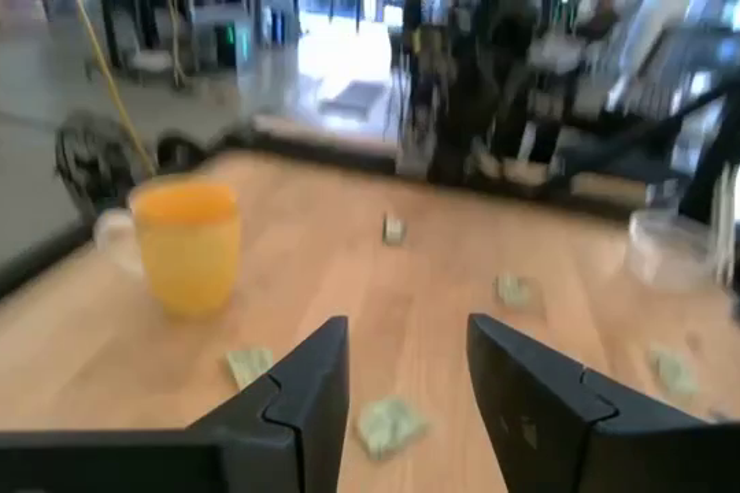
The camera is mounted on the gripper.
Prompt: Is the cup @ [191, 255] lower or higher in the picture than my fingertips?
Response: higher

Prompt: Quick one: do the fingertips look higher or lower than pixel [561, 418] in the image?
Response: higher

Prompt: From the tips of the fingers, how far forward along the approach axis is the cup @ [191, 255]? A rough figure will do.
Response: 9 in

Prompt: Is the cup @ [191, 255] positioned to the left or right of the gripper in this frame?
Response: left

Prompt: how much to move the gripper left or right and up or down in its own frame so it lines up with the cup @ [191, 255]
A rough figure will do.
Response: left: 6 in, down: 3 in

